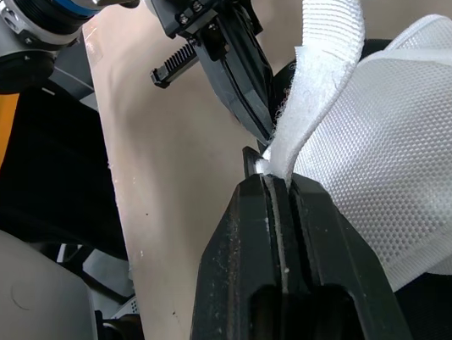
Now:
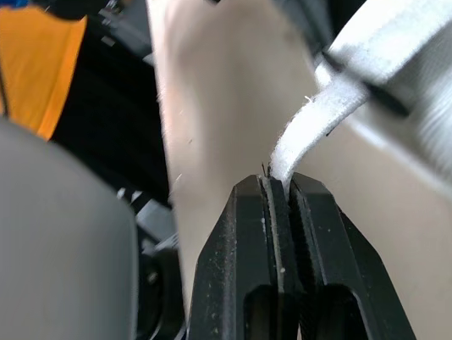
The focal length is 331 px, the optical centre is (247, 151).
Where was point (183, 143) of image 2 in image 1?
[139, 216]
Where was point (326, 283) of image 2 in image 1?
on the gripper
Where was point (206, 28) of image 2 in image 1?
[153, 97]
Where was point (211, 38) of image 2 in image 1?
[159, 108]
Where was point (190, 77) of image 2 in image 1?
[140, 147]
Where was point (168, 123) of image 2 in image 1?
[120, 193]
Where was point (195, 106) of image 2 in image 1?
[148, 178]
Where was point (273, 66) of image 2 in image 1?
[222, 143]
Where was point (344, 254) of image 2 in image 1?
on the gripper
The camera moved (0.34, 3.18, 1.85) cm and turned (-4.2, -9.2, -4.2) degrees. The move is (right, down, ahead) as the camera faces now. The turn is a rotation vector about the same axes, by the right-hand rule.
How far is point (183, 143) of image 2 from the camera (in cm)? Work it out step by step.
Match in image 1: (139, 216)
Lens distortion: small
Without the rotation = (139, 216) rotated by (4.2, 9.2, 4.2) degrees = (193, 183)
Disparity in y = 183 - 143 = 40 px
Pixels from centre = 183 - 151 = 32 px
Depth = (focal length × move down - pixels from centre × move ahead) / disparity = (331 × 3.18 - 32 × 1.85) / 40 = (1052.58 - 59.2) / 40 = 993.38 / 40 = 24.8 cm
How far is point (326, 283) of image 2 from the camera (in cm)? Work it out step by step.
Match in image 1: it moves with the camera, so can't triangulate
Depth ≈ 5.7 cm
